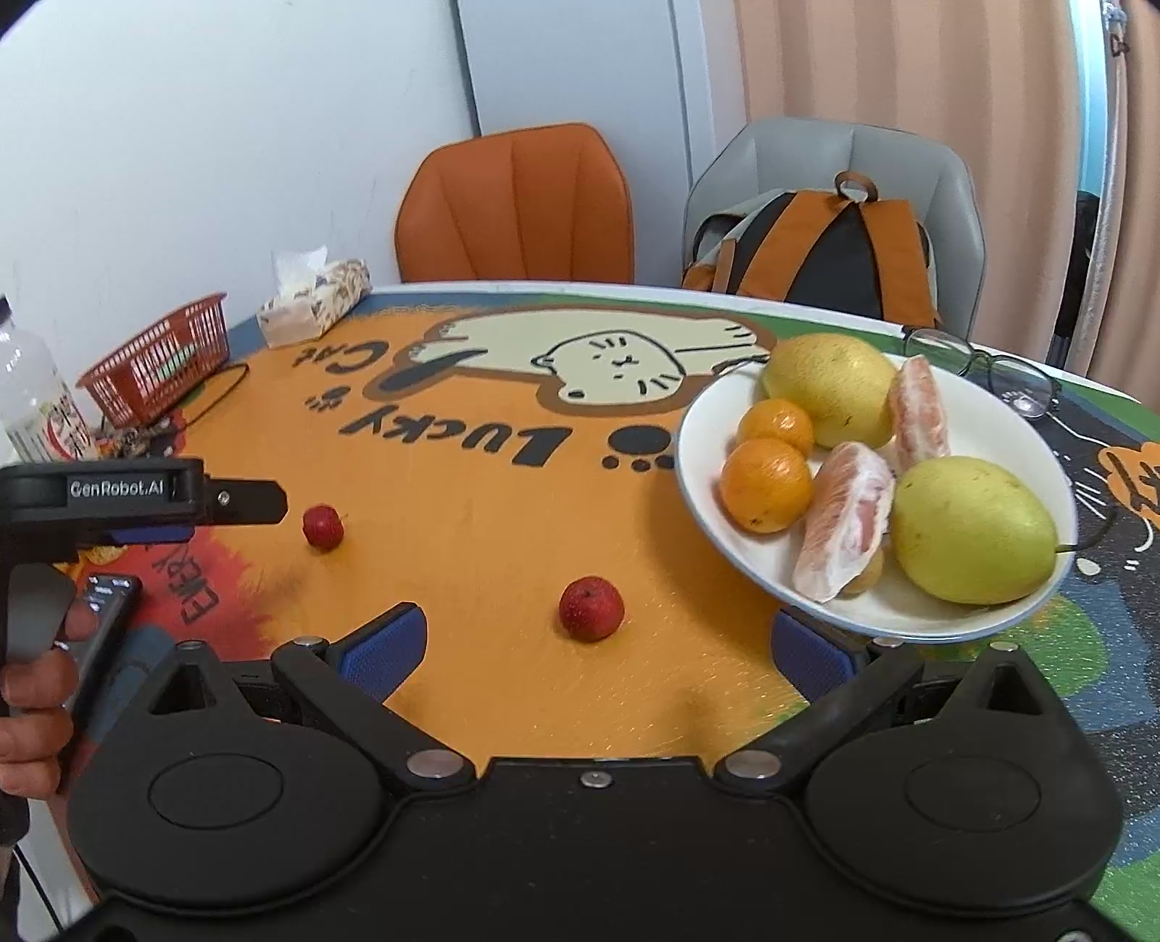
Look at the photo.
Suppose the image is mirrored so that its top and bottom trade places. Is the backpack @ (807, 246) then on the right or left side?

right

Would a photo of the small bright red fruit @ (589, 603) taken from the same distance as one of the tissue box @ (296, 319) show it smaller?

yes

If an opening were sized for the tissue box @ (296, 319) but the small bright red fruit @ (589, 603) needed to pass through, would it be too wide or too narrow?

too wide

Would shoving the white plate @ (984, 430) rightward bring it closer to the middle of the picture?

no

